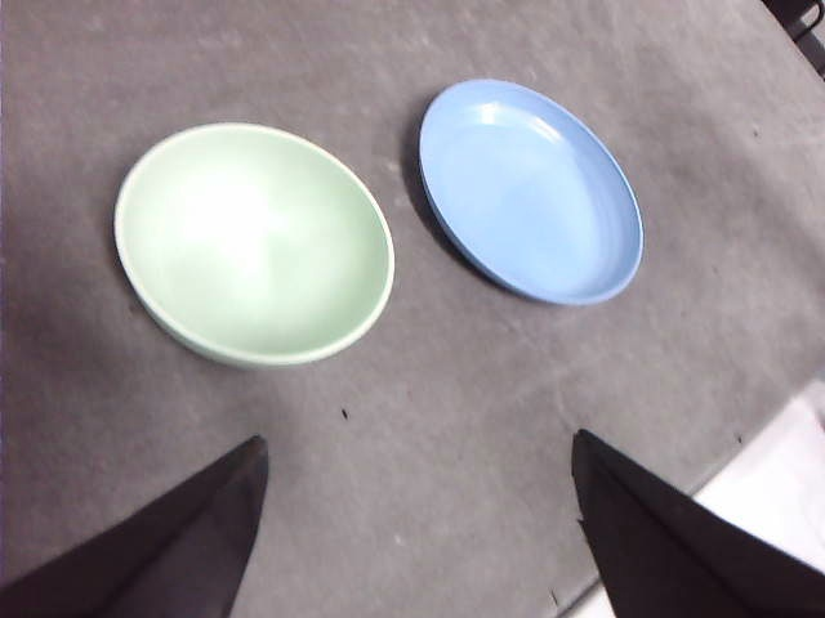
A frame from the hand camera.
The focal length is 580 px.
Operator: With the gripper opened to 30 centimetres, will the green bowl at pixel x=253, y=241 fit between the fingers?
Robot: Yes
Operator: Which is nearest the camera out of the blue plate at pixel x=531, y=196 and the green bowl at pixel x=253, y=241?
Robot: The green bowl
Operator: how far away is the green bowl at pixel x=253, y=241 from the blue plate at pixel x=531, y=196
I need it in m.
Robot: 0.235 metres
